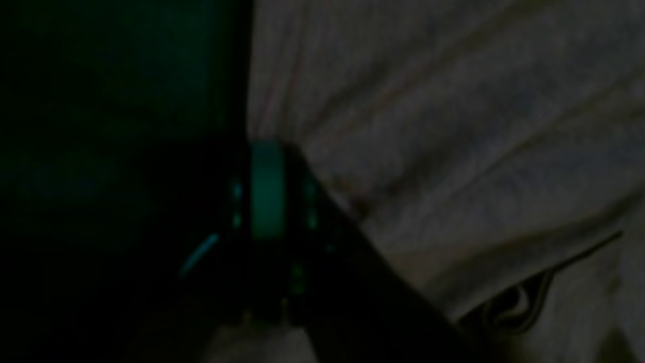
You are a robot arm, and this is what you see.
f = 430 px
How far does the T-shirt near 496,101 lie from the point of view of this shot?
It's 13.8 cm away.
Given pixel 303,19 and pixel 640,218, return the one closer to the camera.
Pixel 303,19, by the look of it.
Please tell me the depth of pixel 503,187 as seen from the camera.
I'd estimate 14.9 cm.
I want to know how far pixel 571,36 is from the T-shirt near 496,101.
About 3.1 cm, straight-line.
